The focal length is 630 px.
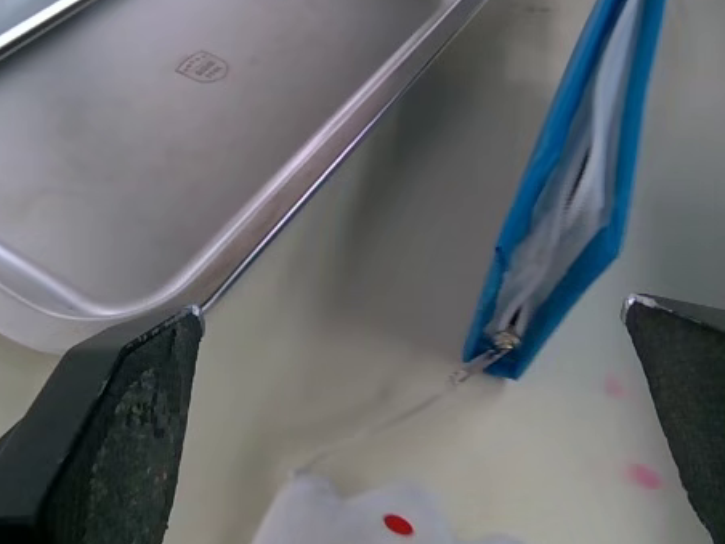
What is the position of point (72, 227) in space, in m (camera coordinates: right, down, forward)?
(-0.117, -0.018, 0.252)

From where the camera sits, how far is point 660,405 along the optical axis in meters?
0.096

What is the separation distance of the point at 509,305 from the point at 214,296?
9.3cm

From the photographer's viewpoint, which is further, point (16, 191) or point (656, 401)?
point (16, 191)

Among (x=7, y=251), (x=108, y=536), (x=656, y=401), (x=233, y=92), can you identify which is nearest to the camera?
(x=108, y=536)

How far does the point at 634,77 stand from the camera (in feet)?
0.536

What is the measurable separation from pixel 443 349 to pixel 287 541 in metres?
0.081

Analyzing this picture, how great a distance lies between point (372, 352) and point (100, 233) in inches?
4.74

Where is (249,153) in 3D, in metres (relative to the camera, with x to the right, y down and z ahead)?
(-0.050, -0.052, 0.275)

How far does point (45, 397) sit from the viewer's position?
0.067 meters

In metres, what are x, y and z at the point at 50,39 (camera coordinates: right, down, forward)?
(-0.161, -0.120, 0.318)

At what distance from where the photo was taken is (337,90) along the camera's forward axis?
0.299 meters

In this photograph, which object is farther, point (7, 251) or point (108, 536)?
point (7, 251)

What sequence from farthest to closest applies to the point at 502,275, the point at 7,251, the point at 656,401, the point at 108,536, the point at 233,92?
the point at 233,92
the point at 7,251
the point at 502,275
the point at 656,401
the point at 108,536

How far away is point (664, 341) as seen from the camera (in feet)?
0.307

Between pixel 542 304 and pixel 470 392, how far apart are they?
56 mm

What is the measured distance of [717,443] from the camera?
0.262ft

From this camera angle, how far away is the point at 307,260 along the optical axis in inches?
9.53

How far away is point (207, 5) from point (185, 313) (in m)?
0.293

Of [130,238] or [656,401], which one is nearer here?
[656,401]

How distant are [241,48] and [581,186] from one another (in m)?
0.218

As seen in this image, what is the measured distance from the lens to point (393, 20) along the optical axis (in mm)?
331

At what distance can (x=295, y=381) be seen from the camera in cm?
21.4
